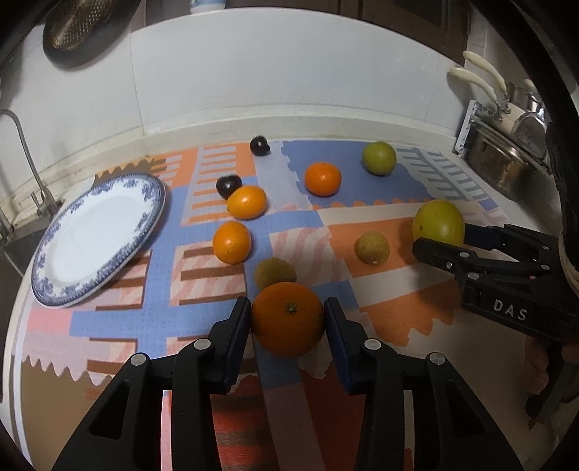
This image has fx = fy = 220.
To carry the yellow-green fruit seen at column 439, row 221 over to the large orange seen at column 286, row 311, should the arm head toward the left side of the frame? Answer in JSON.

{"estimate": "yes"}

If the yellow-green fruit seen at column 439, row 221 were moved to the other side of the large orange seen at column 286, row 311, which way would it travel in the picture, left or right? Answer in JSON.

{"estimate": "left"}

